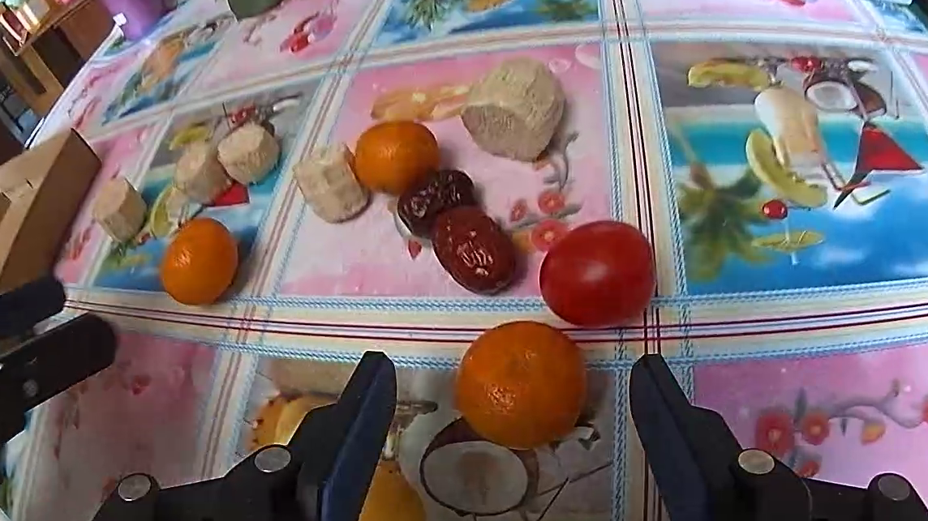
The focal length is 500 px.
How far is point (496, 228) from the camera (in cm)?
15.3
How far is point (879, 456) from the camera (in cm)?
10.1
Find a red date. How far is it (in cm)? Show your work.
Pixel: (470, 245)
Edge pixels: (441, 213), (506, 286)
Size in pixels = √((506 − 441)² + (286 − 213)²) = 98 px
True size ≈ 3.1 cm
Depth = focal length × true size ÷ size in pixels = 500 × 3.1 ÷ 98 = 15.8 cm
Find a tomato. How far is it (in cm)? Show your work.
Pixel: (596, 278)
Edge pixels: (539, 279), (653, 268)
Size in pixels = √((653 − 539)² + (279 − 268)²) = 115 px
True size ≈ 3.1 cm
Depth = focal length × true size ÷ size in pixels = 500 × 3.1 ÷ 115 = 13.5 cm
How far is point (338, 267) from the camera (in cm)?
17.5
